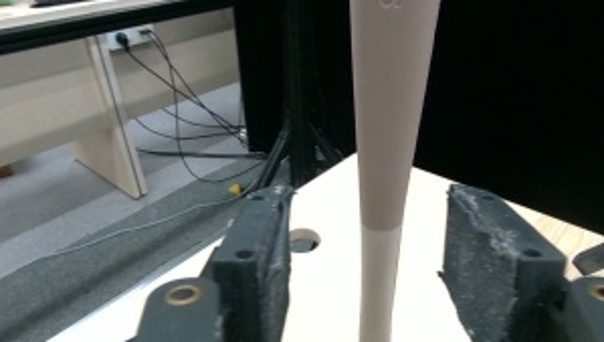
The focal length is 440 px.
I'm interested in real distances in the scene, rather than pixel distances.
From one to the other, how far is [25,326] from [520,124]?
148.1cm

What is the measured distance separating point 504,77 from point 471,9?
18.5 cm

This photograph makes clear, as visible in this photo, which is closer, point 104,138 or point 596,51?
point 596,51

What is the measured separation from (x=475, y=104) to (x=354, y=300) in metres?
0.834

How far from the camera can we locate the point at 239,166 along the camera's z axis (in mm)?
2035

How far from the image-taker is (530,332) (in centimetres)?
7.6

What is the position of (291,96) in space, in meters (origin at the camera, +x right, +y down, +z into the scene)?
(-0.033, -0.263, 1.572)

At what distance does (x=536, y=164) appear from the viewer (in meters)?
1.100

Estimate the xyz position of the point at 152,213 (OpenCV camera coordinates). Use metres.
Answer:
(-0.579, 0.167, 1.747)

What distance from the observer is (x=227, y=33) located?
6.186ft

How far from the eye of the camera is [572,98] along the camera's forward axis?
0.984m

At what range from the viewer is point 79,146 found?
2.033 meters

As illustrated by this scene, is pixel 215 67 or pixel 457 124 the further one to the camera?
pixel 215 67

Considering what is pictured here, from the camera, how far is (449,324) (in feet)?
1.447

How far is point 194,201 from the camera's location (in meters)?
1.809

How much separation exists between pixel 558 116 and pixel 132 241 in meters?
1.414

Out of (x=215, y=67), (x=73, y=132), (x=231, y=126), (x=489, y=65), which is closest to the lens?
(x=489, y=65)

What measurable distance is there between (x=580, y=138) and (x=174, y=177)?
61.62 inches

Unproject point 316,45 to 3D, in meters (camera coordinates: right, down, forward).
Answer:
(0.052, -0.438, 1.555)

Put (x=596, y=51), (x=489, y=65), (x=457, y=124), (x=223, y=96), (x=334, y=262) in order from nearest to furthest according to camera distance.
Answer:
(x=334, y=262) → (x=596, y=51) → (x=489, y=65) → (x=457, y=124) → (x=223, y=96)

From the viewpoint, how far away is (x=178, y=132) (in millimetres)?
2318

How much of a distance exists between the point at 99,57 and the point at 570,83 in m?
1.406

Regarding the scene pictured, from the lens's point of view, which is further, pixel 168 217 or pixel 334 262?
pixel 168 217
